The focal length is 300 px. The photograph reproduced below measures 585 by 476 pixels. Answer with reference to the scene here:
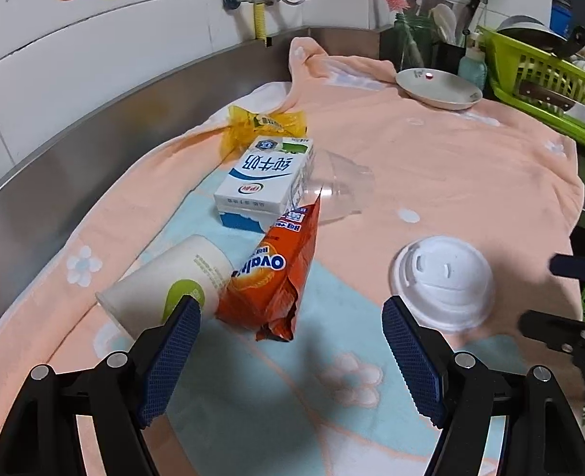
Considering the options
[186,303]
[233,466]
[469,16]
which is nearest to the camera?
[186,303]

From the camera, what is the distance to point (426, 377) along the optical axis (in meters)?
0.073

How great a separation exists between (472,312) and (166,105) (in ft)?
1.292

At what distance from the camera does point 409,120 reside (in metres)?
0.415

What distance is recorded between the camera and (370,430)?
15.0 centimetres

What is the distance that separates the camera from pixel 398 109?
0.442 metres

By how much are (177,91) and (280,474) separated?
407 millimetres

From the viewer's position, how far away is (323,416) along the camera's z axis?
0.524ft

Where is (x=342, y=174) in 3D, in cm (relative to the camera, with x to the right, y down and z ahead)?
(5.5, -6.9, 31.8)

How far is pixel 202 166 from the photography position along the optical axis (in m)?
0.331

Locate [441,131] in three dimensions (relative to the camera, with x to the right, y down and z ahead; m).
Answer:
(0.231, -0.161, 0.391)

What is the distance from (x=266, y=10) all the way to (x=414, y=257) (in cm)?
52.1

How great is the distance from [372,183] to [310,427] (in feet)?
0.806

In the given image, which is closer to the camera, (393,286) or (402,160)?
(393,286)

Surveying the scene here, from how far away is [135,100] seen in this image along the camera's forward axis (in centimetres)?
27.9

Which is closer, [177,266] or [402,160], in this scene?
[177,266]

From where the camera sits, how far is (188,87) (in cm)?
34.1

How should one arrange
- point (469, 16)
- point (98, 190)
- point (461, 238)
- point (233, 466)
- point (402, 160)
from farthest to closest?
point (469, 16) > point (402, 160) > point (98, 190) > point (461, 238) > point (233, 466)

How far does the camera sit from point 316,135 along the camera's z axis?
0.390 meters

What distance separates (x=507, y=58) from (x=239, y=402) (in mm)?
637

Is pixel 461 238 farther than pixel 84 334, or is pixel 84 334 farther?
pixel 461 238

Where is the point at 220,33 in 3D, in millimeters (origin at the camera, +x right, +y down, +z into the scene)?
(-114, -320, 374)

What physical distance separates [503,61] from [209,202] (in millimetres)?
566
